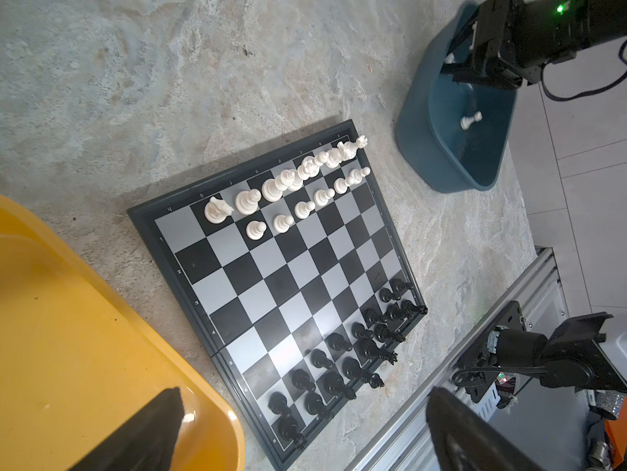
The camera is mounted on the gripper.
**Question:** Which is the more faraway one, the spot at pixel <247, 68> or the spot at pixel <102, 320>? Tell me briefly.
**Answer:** The spot at pixel <247, 68>, by depth.

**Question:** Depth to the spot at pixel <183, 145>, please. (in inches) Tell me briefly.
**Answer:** Its depth is about 9.4 in.

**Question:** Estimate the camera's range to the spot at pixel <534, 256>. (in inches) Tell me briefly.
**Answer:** Close to 23.1 in.

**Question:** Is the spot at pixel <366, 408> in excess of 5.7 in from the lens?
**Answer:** yes

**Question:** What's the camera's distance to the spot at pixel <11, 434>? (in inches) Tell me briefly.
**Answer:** Estimated at 6.2 in.

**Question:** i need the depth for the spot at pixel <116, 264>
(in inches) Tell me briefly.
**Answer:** 7.9 in.

